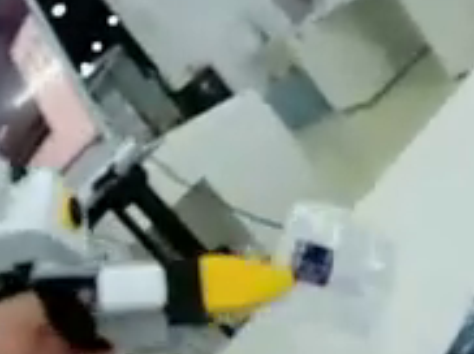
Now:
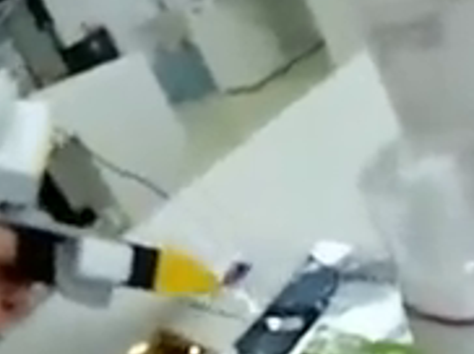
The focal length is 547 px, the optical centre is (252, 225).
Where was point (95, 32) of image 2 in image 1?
[202, 72]
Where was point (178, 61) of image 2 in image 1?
[290, 88]
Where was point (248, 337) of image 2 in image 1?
out of view
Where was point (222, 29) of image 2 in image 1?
[327, 50]
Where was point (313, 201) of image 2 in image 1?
[468, 234]
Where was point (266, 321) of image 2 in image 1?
out of view
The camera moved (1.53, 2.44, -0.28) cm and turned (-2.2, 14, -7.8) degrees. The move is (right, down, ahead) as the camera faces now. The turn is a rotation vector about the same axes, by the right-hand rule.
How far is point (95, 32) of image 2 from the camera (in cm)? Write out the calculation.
Same point in image 1: (202, 72)
Lens distortion: too large to triangulate
Depth by eye: about 391.9 cm
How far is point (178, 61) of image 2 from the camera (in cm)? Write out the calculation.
Same point in image 1: (290, 88)
Lens distortion: too large to triangulate
Depth by eye: about 397.1 cm
